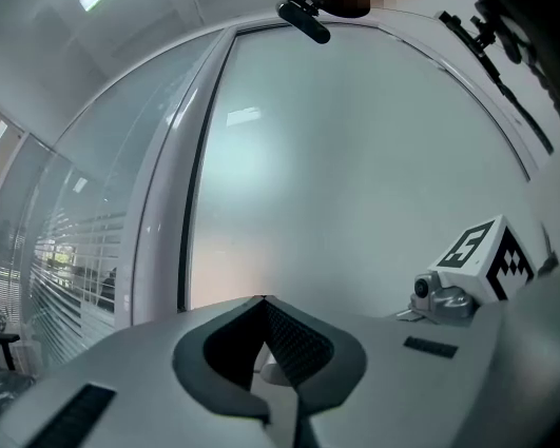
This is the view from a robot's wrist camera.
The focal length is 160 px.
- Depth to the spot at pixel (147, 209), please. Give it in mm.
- 153mm
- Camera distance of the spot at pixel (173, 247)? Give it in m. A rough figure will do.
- 0.16m
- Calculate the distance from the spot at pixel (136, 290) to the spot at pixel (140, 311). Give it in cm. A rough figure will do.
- 2cm
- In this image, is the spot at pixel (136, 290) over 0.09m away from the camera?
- Yes
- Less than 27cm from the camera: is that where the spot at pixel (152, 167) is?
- Yes
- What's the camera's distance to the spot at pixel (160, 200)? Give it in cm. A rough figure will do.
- 16cm
